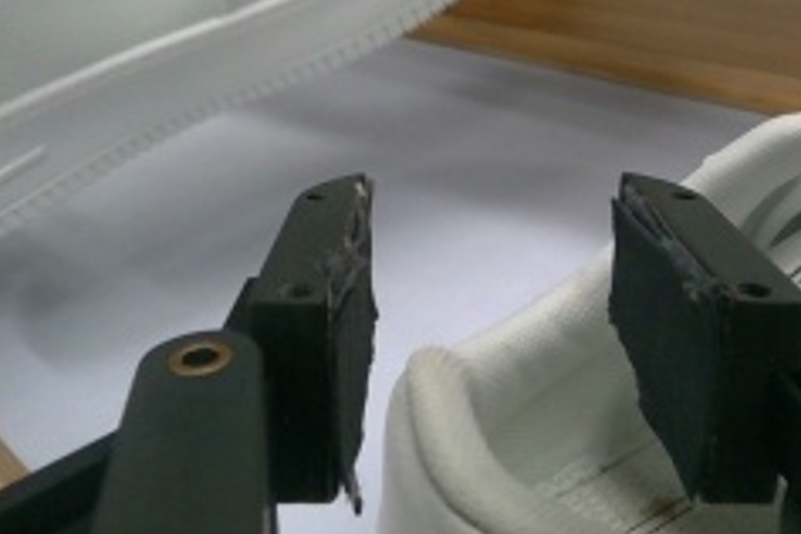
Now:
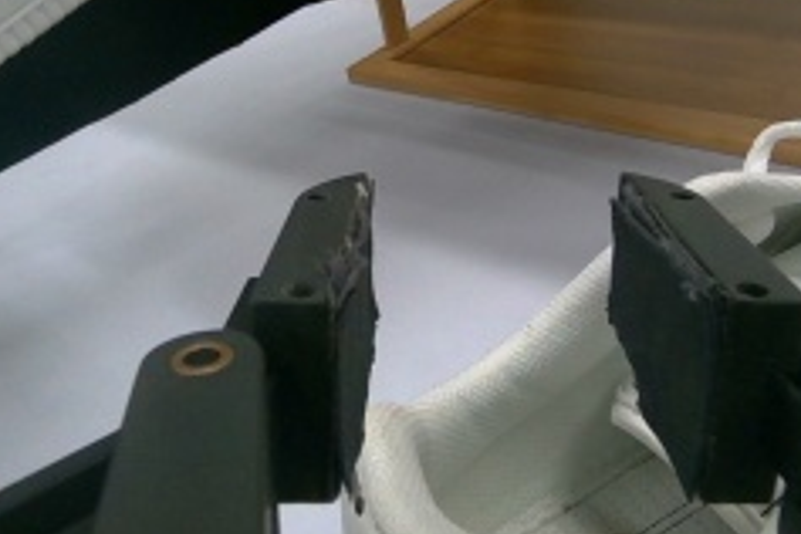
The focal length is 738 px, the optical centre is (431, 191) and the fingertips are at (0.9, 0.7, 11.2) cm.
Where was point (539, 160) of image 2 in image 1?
[568, 114]
